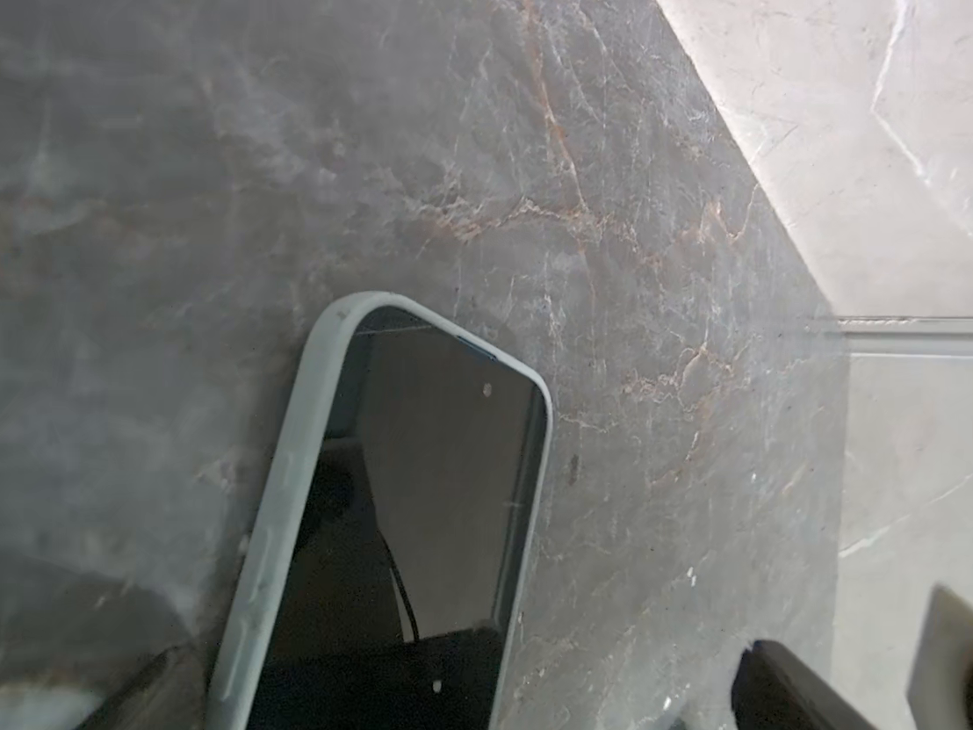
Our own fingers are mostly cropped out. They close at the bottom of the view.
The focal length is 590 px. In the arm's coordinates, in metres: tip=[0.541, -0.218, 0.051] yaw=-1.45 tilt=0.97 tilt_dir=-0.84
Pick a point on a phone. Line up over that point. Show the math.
Phone: at (386, 629)
Going straight down, the gripper lands at: (356, 644)
Gap right in the image ≈ 0.007 m
Gap up in the image ≈ 0.000 m
Image right, in the arm's axes = (cos(yaw), sin(yaw)) = (cos(-1.45), sin(-1.45)) = (0.121, -0.993)
Image up, in the arm's axes = (-sin(yaw), cos(yaw)) = (0.993, 0.121)
Move = gap right * image right + gap up * image up = 0.007 * (0.121, -0.993) + 0.000 * (0.993, 0.121) = (0.001, -0.007) m
New position = tip + move = (0.541, -0.218) + (0.001, -0.007) = (0.542, -0.225) m
Length of the move = sqrt(0.001^2 + (-0.007)^2) = 0.007 m
Already lined up (within 0.02 m)? 0.007 < 0.02, so yes
